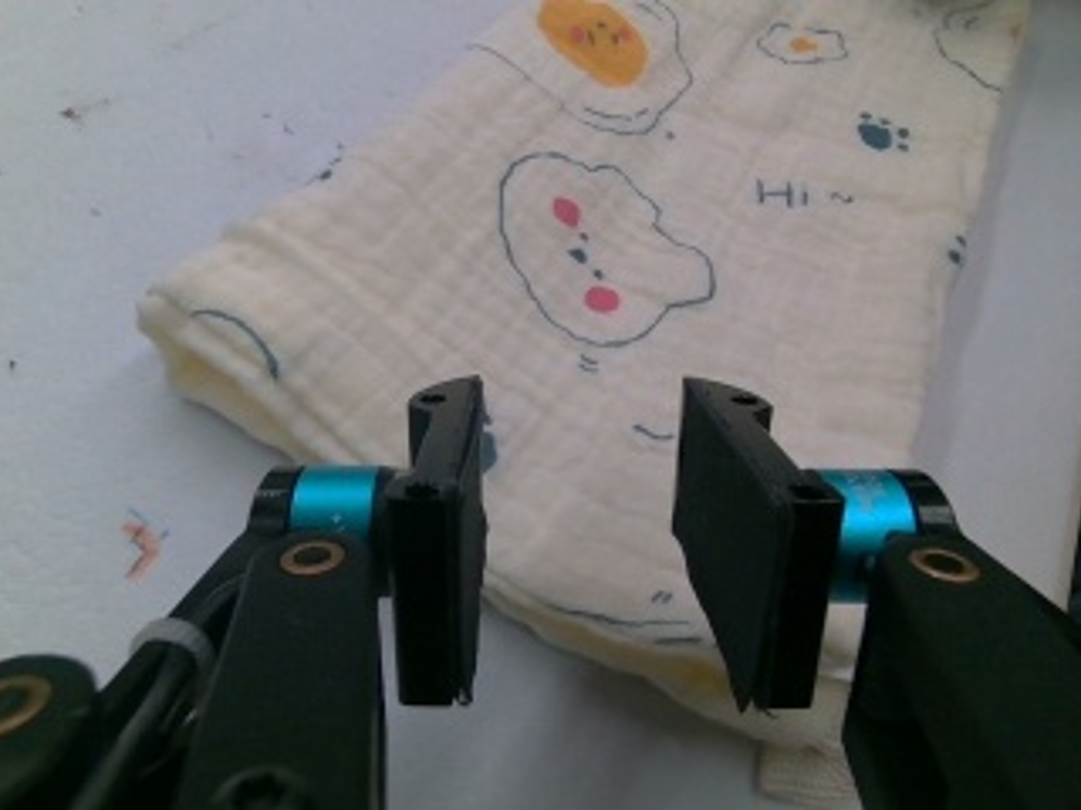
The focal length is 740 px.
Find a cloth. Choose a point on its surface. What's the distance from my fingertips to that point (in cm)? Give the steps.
Where the fingertips would meet: pixel (573, 453), depth: about 11.4 cm
Cloth: pixel (660, 204), depth: about 19.7 cm
Ahead = object depth - fingertip depth = 19.7 - 11.4 = 8.3 cm
Right of the fingertips: about 3.1 cm
Down from the fingertips: about -6.2 cm
Distance = sqrt(ahead^2 + right^2 + down^2) = sqrt(8.3^2 + 3.1^2 + (-6.2)^2) = 10.8 cm
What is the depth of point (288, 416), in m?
0.133
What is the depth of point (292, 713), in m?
0.051
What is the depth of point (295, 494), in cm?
8.0
